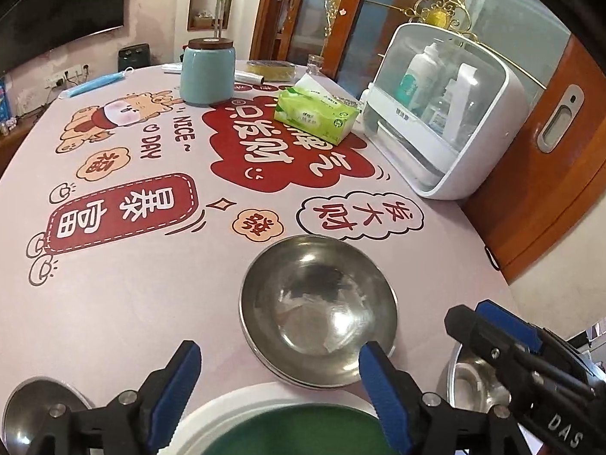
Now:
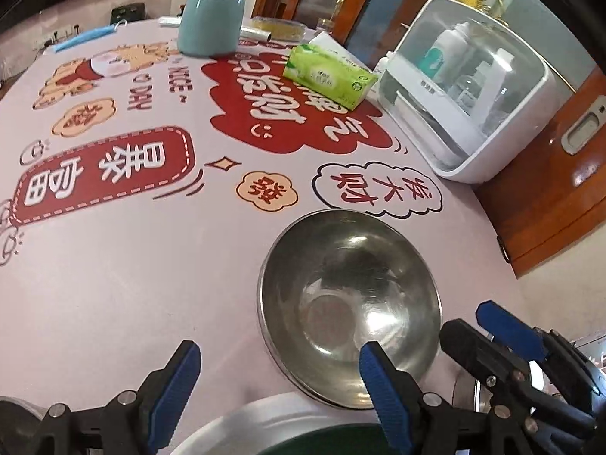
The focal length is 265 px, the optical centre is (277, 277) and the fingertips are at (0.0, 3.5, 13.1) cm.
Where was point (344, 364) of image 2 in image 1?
[315, 356]
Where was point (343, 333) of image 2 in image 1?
[316, 334]
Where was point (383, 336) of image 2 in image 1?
[346, 335]
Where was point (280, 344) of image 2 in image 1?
[260, 344]
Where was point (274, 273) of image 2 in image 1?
[250, 289]
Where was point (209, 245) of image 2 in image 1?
[209, 270]
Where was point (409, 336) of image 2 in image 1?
[365, 334]
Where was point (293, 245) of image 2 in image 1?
[267, 265]
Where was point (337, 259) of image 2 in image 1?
[306, 275]
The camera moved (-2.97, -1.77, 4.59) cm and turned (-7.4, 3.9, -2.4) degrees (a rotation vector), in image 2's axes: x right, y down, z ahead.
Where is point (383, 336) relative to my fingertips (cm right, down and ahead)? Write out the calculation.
Same point in image 1: (346, 335)
Lens distortion: too large to triangulate
Depth by eye ≈ 16.2 cm
Right of the camera ≈ 7.0 cm
Down from the camera ≈ 3.9 cm
Offset = (right, down, depth) - fingertips = (7.0, 3.9, 16.2) - (0.0, 3.5, 13.1) = (7.0, 0.4, 3.1) cm
Between the fingers? no
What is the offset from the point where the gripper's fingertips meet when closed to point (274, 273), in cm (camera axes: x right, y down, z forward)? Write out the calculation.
Same point in image 1: (250, 289)
Lens distortion: small
Corrected for the turn = (250, 289) rotated by (7.4, -3.9, 2.4) degrees = (232, 253)
Disparity in x = 232 - 274 = -42 px
Pixels from centre = 232 - 277 = -45 px
Depth = (focal length × move right - pixels from centre × move ahead) / disparity = (265 × (-2.97) - (-45) × 4.59) / (-42) = (-787.05 - (-206.55)) / (-42) = -580.5 / (-42) = 13.8 cm
Right of the camera = (x - centre x) × depth / focal length = (274 - 277) × 13.8 / 265 = -0.2 cm
Down from the camera = (y - centre y) × depth / focal length = (273 - 277) × 13.8 / 265 = -0.2 cm
Offset = (right, down, depth) - fingertips = (-0.2, -0.2, 13.8) - (0.0, 3.5, 13.1) = (-0.2, -3.7, 0.7) cm
Between the fingers? no
